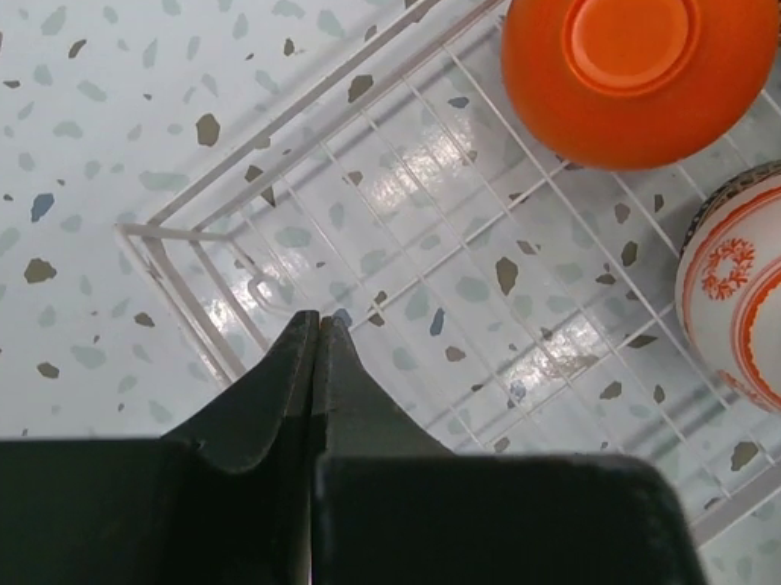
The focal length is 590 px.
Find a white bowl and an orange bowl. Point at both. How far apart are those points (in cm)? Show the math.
White bowl: at (754, 272), depth ≈ 22.5 cm
Orange bowl: at (641, 32), depth ≈ 21.6 cm
Difference in the image plane ≈ 10.1 cm
Depth difference = 22.5 - 21.6 = 0.9 cm
Straight-line distance = √(difference in the image plane² + depth difference²) = √(10.1² + 0.9²) = 10.1 cm
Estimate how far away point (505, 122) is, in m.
0.331
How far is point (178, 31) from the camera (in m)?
0.348
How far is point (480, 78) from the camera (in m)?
0.334
